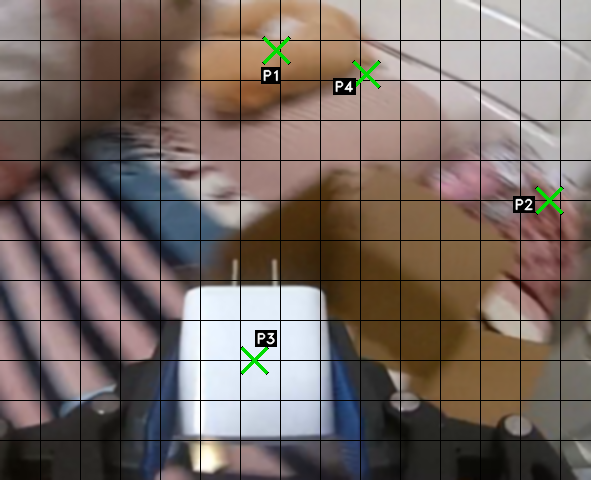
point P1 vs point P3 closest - Point P3
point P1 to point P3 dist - 51.4 cm
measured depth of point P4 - 59.2 cm
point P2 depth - 54.7 cm
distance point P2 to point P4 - 37.1 cm
